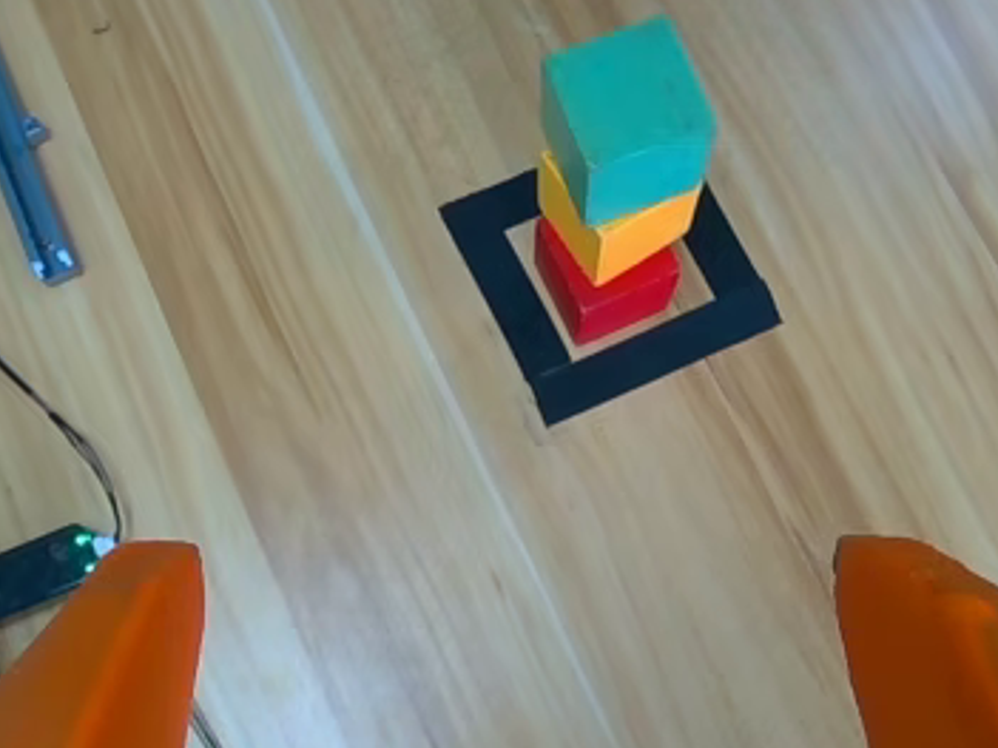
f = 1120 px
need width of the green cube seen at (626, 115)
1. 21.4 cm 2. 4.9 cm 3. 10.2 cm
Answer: 2
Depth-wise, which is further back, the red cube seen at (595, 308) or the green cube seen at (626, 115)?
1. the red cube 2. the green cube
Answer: 1
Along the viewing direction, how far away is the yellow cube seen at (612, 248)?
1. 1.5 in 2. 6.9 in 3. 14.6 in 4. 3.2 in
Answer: 3
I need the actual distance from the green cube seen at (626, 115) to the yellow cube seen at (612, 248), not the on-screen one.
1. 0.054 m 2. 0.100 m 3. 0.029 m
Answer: 1
